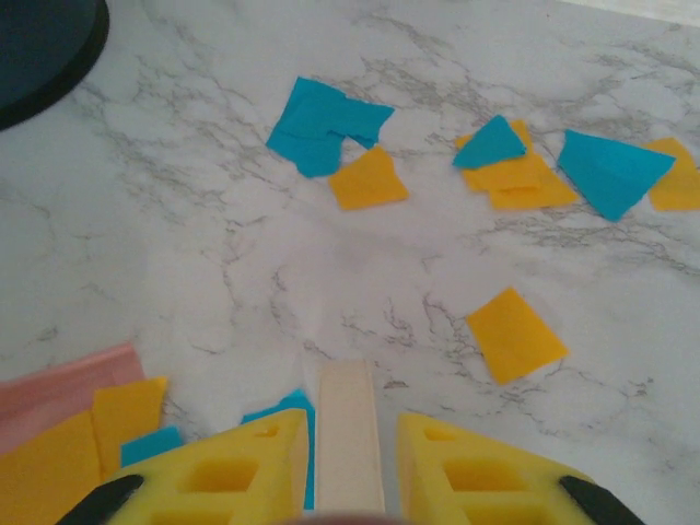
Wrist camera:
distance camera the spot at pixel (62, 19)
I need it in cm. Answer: 34.1cm
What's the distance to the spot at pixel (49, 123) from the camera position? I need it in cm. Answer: 34.8cm
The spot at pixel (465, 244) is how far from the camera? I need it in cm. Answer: 30.2cm
